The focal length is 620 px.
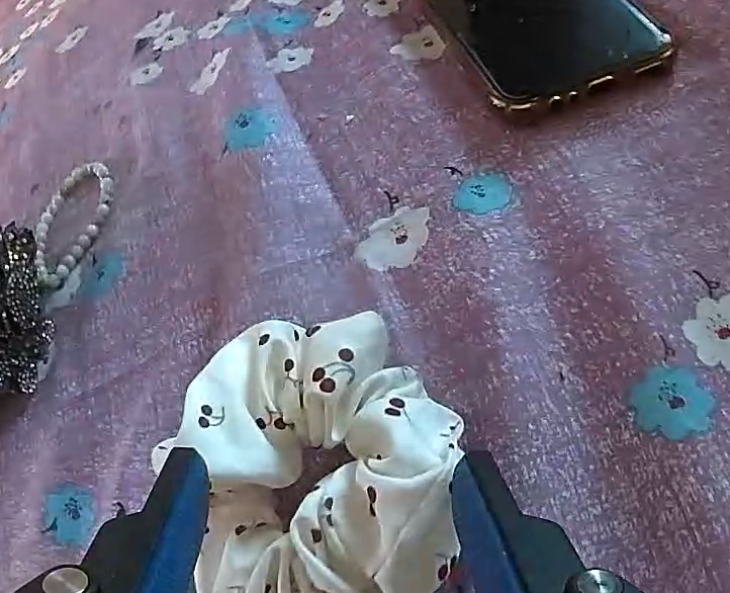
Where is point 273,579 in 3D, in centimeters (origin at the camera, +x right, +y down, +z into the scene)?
(-2.2, 6.9, 13.9)

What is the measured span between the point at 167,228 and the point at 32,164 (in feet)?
0.451

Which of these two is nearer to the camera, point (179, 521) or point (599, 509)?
point (179, 521)

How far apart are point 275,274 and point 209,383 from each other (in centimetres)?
6.8

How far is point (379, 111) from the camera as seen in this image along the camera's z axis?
235mm

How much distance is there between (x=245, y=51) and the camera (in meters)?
0.282

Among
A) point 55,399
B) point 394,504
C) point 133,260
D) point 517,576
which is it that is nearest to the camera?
point 517,576

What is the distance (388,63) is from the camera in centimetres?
24.6

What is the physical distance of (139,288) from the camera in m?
0.233

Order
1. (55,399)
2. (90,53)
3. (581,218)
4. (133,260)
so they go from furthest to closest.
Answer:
1. (90,53)
2. (133,260)
3. (55,399)
4. (581,218)

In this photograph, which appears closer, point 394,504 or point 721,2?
point 394,504

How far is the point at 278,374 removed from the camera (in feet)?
0.500

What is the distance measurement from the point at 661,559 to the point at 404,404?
7.7 cm

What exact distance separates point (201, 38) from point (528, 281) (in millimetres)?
231

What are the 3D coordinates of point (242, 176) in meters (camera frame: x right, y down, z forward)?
(-0.048, -0.047, 0.239)

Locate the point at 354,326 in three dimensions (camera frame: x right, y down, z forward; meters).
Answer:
(-0.003, 0.007, 0.152)

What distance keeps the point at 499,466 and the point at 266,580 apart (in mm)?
67

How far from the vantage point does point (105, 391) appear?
21.4 centimetres

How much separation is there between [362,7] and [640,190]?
0.163 metres

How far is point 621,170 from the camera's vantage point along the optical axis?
0.614ft

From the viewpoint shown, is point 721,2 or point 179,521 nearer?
point 179,521

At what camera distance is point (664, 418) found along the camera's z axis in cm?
14.8

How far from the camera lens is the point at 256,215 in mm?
227
